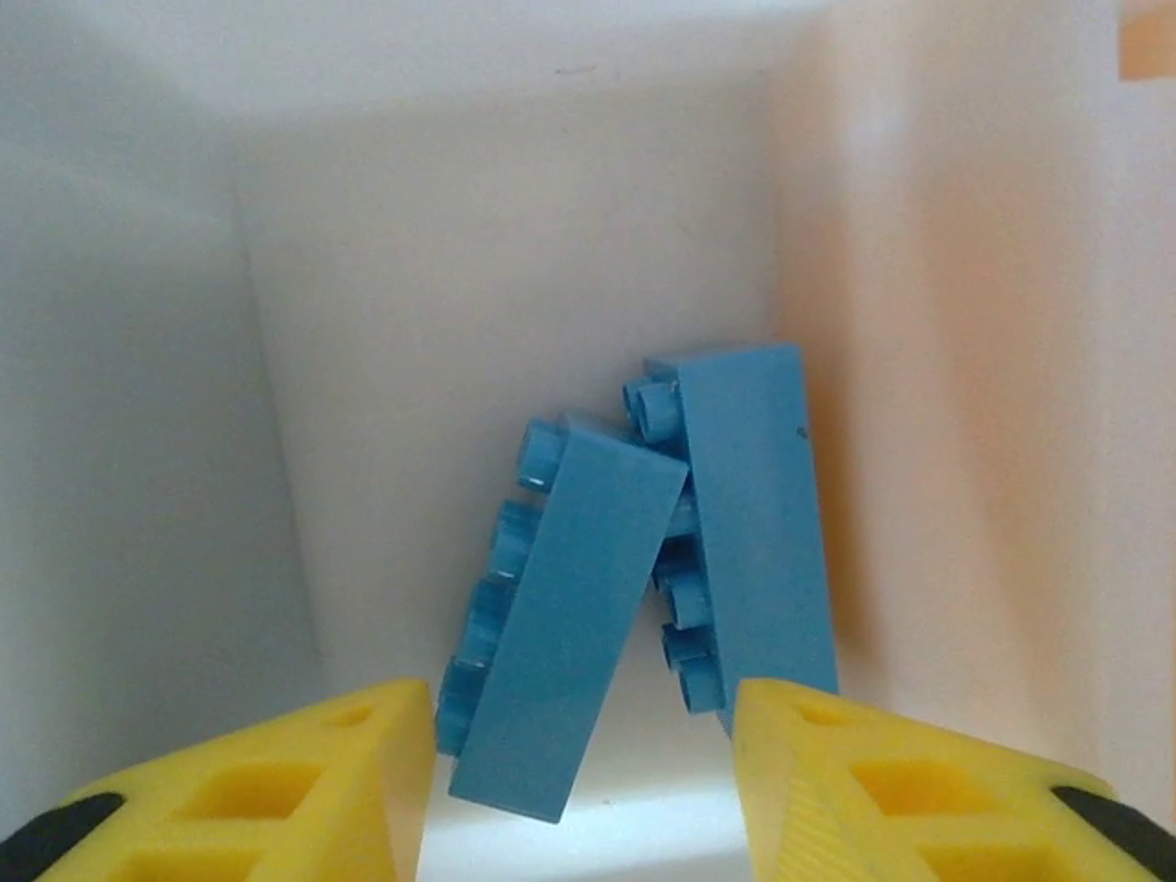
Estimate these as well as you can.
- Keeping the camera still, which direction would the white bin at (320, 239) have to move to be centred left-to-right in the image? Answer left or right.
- right
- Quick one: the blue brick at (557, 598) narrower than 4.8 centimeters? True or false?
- true
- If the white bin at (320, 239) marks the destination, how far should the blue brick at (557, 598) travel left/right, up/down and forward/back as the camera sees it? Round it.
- left 4 centimeters / up 6 centimeters / forward 2 centimeters
